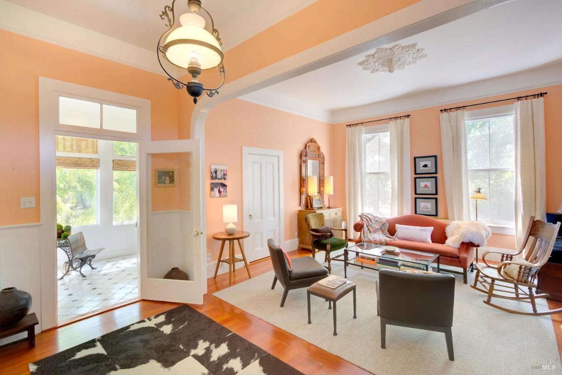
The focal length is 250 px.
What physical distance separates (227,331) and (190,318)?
1.77ft

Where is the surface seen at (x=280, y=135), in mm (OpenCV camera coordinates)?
(-15, -1116, 5410)

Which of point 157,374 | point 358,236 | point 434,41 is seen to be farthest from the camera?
point 358,236

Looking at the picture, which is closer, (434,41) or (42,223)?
(42,223)

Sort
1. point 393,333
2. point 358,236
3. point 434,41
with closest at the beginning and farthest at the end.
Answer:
point 393,333 < point 434,41 < point 358,236

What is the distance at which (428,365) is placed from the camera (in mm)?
2100

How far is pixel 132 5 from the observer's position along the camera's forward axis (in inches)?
101

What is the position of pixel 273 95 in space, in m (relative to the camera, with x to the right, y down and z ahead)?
(-0.16, -1.88, 5.21)

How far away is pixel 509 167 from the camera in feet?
15.1

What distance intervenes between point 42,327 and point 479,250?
672 centimetres

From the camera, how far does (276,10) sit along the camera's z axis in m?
2.41

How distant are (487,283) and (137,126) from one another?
16.1 feet

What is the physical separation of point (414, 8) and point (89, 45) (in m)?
3.45

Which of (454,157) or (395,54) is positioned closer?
(395,54)

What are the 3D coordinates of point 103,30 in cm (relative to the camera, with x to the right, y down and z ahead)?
(-210, -186, 301)

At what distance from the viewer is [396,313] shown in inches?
89.5

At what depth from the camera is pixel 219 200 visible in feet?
14.2

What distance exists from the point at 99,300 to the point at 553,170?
7.17 metres

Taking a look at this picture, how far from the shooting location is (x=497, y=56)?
375 centimetres

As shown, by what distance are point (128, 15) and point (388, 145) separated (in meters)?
5.38

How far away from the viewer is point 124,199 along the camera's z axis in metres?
5.64

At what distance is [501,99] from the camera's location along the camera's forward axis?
180 inches

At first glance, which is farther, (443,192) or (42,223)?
(443,192)
